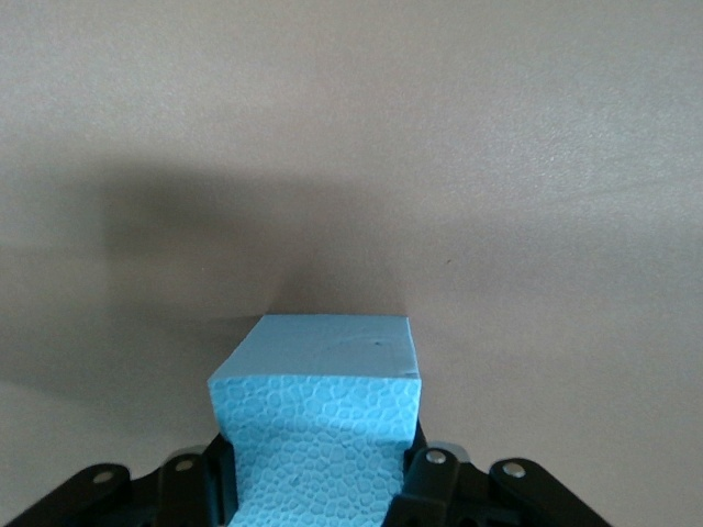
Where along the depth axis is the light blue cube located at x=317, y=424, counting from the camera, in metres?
The light blue cube located at x=317, y=424 sits about 0.116 m away.
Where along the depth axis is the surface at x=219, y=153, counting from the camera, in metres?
The surface at x=219, y=153 sits about 0.164 m away.
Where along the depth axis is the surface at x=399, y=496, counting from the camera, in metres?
The surface at x=399, y=496 sits about 0.092 m away.
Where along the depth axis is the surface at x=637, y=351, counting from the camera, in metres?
The surface at x=637, y=351 sits about 0.170 m away.
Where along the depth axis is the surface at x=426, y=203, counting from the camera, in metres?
The surface at x=426, y=203 sits about 0.163 m away.
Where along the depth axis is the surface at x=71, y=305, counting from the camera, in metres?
The surface at x=71, y=305 sits about 0.179 m away.
